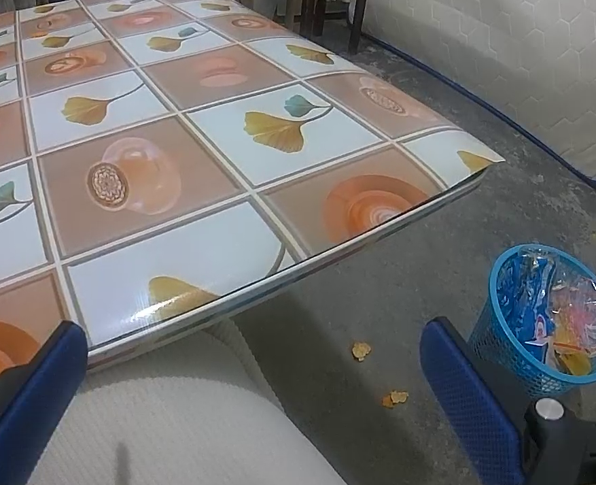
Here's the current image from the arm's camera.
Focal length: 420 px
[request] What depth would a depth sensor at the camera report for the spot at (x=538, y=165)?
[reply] In camera coordinates, the spot at (x=538, y=165) has a depth of 1217 mm.
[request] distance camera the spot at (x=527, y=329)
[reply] The spot at (x=527, y=329) sits 511 mm from the camera.
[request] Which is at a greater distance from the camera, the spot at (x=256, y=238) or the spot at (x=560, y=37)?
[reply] Of the spot at (x=256, y=238) and the spot at (x=560, y=37), the more remote from the camera is the spot at (x=560, y=37).
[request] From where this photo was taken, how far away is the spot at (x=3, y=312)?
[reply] The spot at (x=3, y=312) appears at a camera distance of 141 mm.
